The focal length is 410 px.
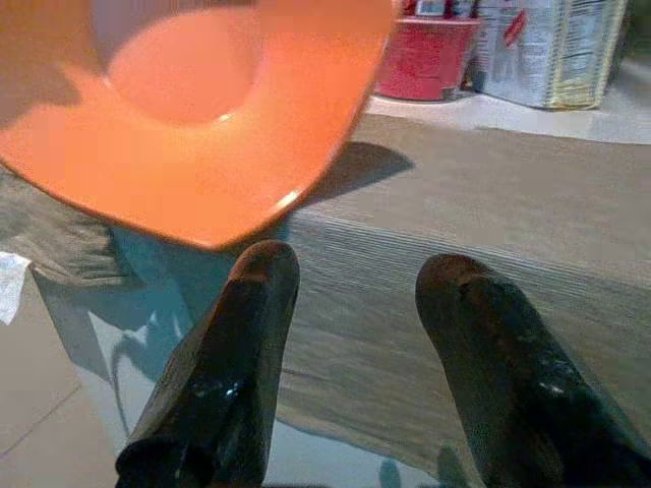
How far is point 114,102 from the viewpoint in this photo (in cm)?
24.4

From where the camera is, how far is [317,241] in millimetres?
199

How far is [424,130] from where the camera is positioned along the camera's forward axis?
0.320 m

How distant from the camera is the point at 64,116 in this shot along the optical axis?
0.229 meters

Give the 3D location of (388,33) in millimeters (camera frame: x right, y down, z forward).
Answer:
(28, -92, 182)

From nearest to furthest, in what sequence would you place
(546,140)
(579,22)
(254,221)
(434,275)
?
(434,275) < (254,221) < (546,140) < (579,22)

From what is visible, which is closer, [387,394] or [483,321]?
[483,321]

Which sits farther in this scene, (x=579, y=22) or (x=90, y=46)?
(x=579, y=22)

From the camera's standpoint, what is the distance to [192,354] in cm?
6.4

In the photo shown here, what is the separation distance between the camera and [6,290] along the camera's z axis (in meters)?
0.315

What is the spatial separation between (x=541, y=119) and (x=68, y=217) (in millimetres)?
411

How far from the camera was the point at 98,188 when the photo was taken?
0.202 metres

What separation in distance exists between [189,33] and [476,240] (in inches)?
7.56

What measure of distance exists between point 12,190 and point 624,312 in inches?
13.05

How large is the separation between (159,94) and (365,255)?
0.501 ft

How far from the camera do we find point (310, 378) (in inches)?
10.25

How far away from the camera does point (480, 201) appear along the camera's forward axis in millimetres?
203

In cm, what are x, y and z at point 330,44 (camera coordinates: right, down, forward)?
(0.2, -9.5, 20.0)

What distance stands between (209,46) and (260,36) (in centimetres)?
3.2

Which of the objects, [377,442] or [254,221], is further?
[377,442]

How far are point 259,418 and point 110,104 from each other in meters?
0.241

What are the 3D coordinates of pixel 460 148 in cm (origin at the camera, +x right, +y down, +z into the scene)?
(9.2, -6.2, 28.1)

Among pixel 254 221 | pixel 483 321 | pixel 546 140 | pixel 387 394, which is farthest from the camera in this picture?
pixel 546 140
